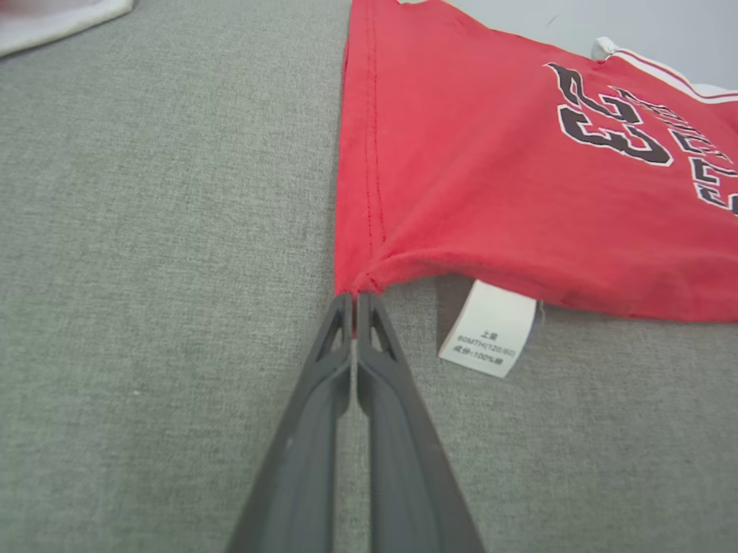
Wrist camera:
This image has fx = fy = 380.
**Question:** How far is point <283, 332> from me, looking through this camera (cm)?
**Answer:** It's roughly 12.1 cm from the lens.

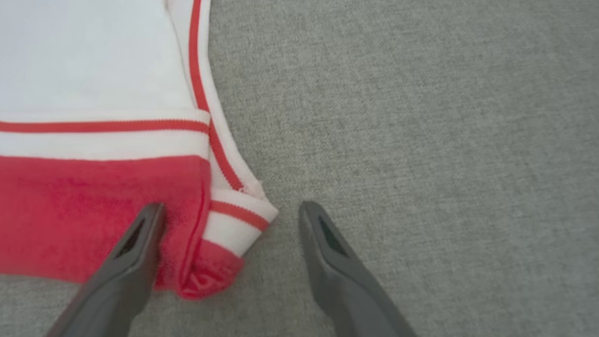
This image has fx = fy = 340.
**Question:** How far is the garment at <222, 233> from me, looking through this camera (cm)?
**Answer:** It's roughly 9.1 cm from the lens.

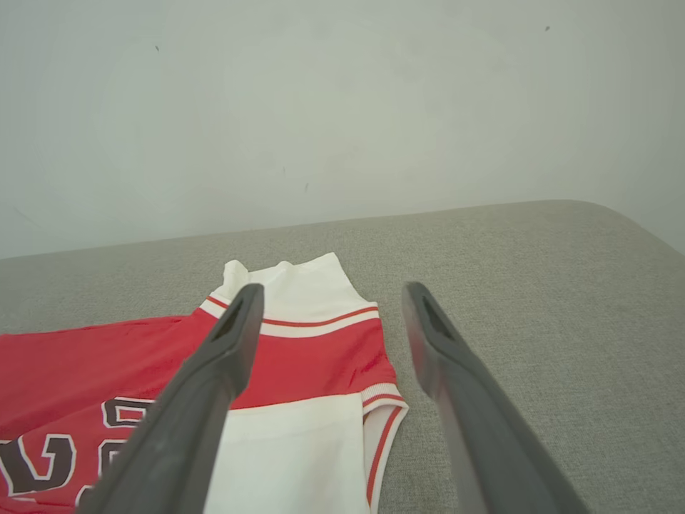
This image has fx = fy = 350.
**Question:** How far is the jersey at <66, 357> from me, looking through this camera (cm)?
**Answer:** It's roughly 28.4 cm from the lens.

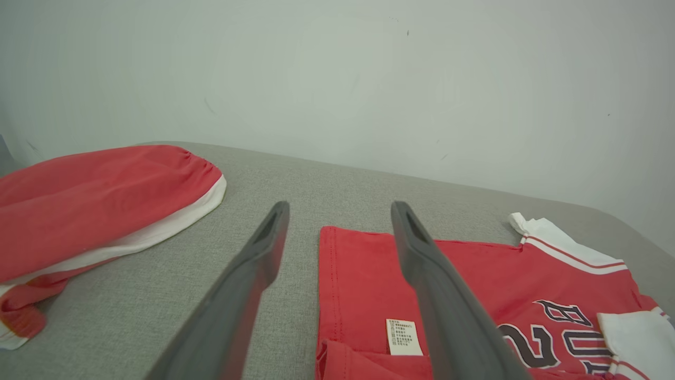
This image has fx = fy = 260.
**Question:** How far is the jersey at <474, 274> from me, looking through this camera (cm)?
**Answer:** It's roughly 27.2 cm from the lens.

